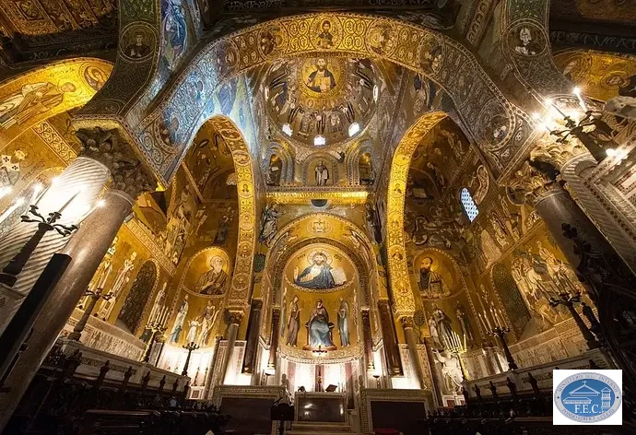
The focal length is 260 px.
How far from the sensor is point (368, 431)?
7754mm

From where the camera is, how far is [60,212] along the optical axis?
10.4 feet

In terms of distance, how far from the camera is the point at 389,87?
36.4 feet

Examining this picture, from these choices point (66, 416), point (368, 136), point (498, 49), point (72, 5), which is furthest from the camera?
point (368, 136)

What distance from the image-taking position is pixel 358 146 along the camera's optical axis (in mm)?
14453

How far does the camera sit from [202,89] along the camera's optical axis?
6.30 meters

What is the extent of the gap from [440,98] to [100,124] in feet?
25.9

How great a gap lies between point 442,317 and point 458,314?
0.65m

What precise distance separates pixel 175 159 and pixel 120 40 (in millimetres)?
2551

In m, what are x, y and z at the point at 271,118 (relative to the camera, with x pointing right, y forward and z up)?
(-2.47, 13.80, 5.25)

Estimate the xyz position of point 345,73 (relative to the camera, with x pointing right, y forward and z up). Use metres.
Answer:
(1.48, 14.21, 7.87)

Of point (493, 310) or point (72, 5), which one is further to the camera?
point (493, 310)

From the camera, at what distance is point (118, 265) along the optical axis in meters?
9.16

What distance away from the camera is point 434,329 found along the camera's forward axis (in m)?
11.3

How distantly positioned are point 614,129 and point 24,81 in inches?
451

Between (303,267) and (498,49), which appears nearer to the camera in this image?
(498,49)

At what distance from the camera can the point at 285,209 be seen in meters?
13.7

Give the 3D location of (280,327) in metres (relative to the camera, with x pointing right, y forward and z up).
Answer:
(-1.75, 12.20, -5.16)

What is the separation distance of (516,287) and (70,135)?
15.8 metres

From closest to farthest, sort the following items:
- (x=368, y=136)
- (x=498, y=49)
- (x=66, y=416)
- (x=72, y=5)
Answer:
(x=66, y=416) < (x=498, y=49) < (x=72, y=5) < (x=368, y=136)

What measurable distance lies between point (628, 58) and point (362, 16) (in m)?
5.93

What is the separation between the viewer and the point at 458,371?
33.8 feet
